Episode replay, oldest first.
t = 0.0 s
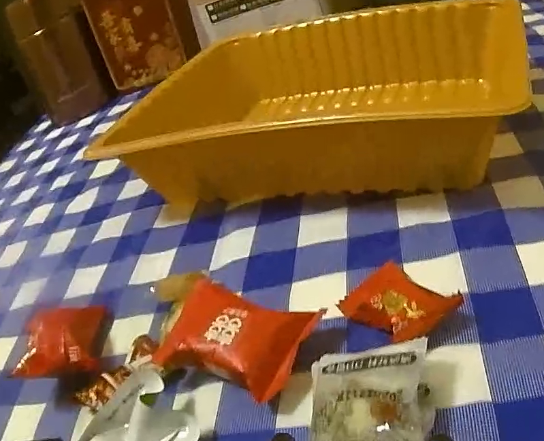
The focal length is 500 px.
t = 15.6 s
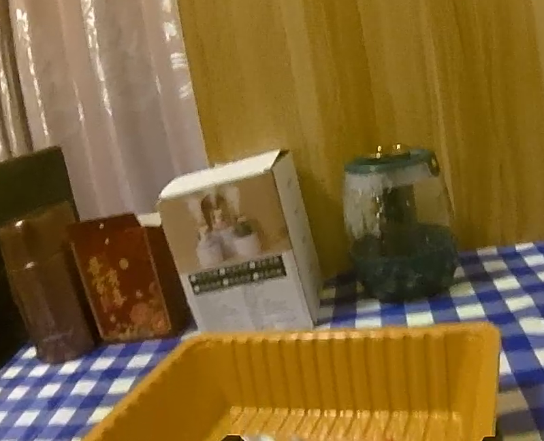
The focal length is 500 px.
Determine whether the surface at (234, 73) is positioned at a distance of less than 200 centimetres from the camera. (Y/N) Y
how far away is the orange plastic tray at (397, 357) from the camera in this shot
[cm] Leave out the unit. 36.1
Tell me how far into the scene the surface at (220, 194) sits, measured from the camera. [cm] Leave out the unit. 52.8
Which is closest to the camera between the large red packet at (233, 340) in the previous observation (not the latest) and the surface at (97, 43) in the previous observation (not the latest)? large red packet at (233, 340) in the previous observation (not the latest)
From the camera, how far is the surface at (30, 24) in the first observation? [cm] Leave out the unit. 58.8
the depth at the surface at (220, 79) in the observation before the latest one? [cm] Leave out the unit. 44.8
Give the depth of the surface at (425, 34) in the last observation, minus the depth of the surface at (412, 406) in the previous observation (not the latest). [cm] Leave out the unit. 46.1
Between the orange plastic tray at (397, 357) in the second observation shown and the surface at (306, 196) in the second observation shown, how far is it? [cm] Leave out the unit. 33.1
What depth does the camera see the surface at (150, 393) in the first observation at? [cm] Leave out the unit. 20.2
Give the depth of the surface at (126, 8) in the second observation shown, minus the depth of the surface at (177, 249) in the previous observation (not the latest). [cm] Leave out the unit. 116.2
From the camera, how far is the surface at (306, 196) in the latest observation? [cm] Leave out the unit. 66.1
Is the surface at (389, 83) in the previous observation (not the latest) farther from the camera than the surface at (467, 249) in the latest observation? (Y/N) N
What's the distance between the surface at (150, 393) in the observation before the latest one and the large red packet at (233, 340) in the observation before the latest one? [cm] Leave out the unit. 4.3
